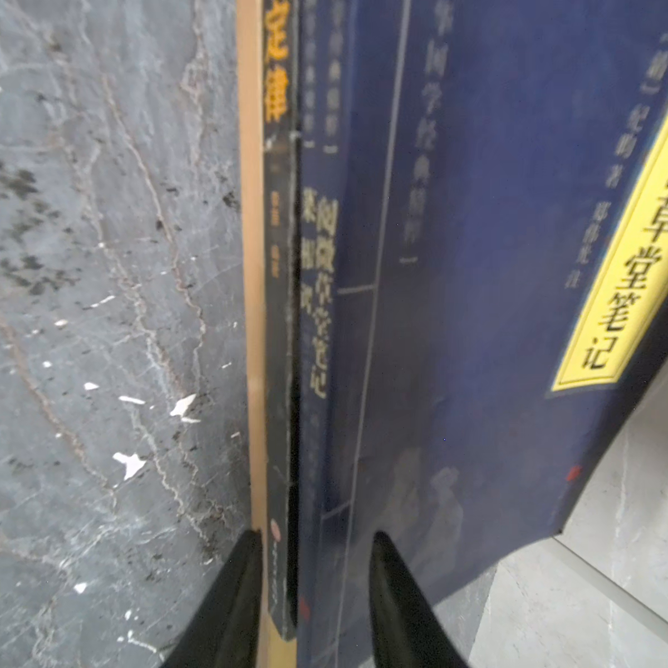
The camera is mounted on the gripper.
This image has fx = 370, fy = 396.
**Question:** Point to a dark book, then give the depth in cm.
**Answer:** (283,347), 9 cm

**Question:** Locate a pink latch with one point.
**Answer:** I'd need a view that shows the pink latch, and this one doesn't.

